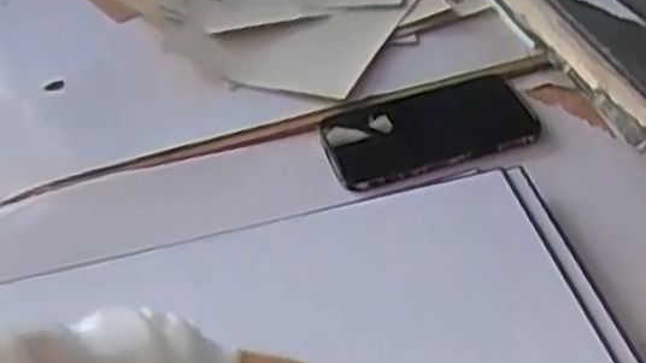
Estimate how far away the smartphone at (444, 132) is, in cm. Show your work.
Edge pixels: (327, 158), (527, 106)
Actual size across the line of sight ≈ 14.8 cm
Size in pixels = √((527 − 327)² + (158 − 106)²) = 207 px
Focal length ≈ 880 px
Distance from the camera = focal length × actual size / size in pixels = 880 × 14.8 / 207 = 62.9 cm
